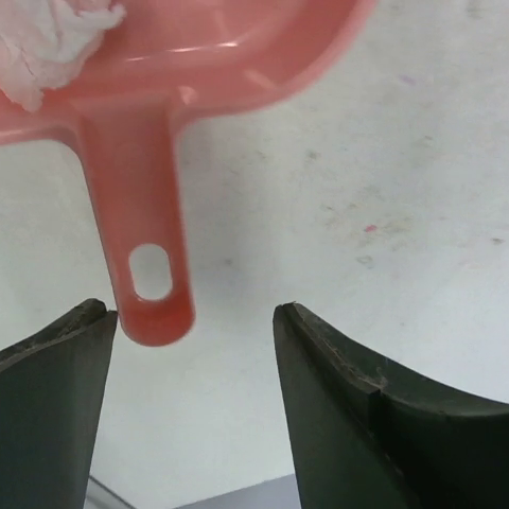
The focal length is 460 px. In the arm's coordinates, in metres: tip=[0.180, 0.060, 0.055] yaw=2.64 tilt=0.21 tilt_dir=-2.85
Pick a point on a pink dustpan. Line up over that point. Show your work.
Pink dustpan: at (199, 57)
Going straight down, the gripper lands at: (187, 285)
Offset right in the picture ≈ 0.010 m
Offset up in the picture ≈ 0.063 m
Picture right, in the arm's axes = (cos(yaw), sin(yaw)) = (cos(2.64), sin(2.64)) = (-0.877, 0.481)
Picture up, in the arm's axes = (-sin(yaw), cos(yaw)) = (-0.481, -0.877)
Move = offset right * picture right + offset up * picture up = 0.010 * (-0.877, 0.481) + 0.063 * (-0.481, -0.877) = (-0.039, -0.050) m
Goal = tip + move = (0.180, 0.060) + (-0.039, -0.050) = (0.141, 0.010) m
Length of the move = sqrt((-0.039)^2 + (-0.050)^2) = 0.063 m
Lined up already (within 0.02 m)? 0.063 >= 0.02, so no
